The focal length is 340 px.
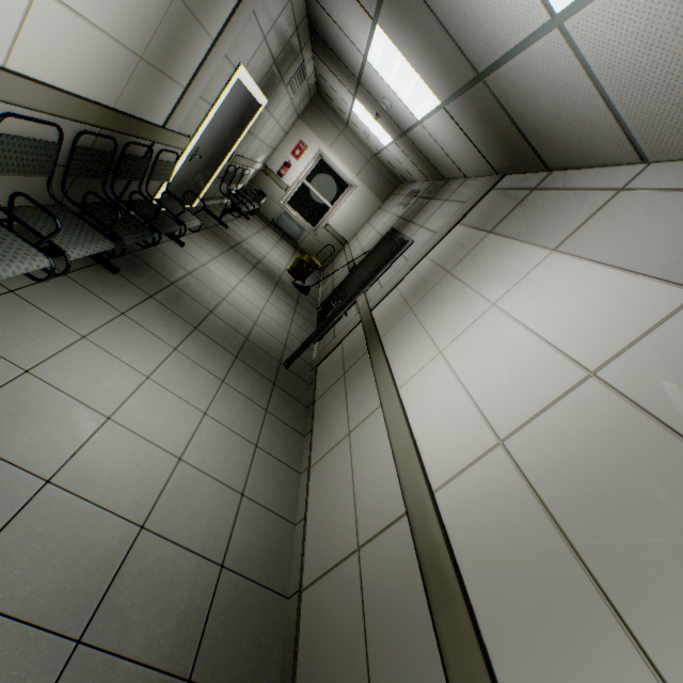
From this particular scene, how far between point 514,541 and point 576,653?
0.35 m

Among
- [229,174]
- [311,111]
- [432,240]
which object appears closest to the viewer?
[432,240]

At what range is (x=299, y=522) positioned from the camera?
2.53 metres

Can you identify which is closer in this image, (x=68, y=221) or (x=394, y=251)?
(x=68, y=221)

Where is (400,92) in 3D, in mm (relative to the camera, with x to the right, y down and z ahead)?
(729, -3067, 4203)

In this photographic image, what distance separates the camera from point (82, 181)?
302cm

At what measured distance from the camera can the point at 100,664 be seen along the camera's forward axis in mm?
1347

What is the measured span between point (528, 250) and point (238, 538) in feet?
9.18

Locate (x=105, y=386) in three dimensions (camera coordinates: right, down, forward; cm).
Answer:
(-156, 30, 225)

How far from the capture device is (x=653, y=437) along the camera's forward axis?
1.18 meters

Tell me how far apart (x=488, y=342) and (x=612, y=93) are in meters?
1.50

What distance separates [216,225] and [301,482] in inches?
205

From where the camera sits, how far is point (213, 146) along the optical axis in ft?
16.5

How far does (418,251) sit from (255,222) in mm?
5866

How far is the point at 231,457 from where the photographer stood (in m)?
2.58

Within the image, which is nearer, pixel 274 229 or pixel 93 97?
pixel 93 97

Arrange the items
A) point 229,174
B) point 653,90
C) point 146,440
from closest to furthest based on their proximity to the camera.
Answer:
point 653,90
point 146,440
point 229,174

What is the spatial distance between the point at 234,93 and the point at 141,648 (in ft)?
17.6

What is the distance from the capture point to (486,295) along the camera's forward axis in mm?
2561

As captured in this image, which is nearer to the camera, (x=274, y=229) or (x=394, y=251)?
(x=394, y=251)

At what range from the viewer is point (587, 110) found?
2.11 m

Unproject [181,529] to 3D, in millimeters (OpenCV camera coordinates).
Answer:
(-906, 1070, 1939)

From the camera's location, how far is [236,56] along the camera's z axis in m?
3.79
